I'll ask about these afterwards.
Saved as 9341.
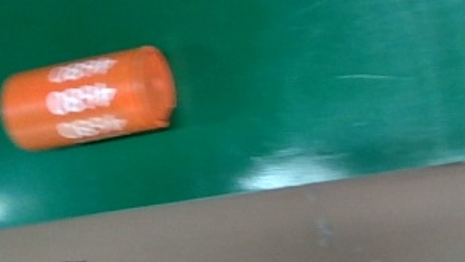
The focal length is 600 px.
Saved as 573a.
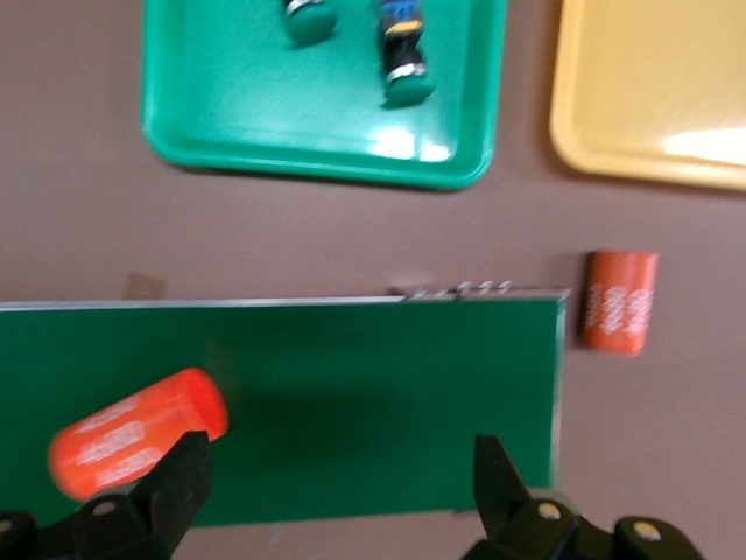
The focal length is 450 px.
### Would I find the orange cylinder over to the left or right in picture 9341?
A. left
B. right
A.

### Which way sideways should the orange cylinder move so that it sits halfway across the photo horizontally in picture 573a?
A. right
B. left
B.

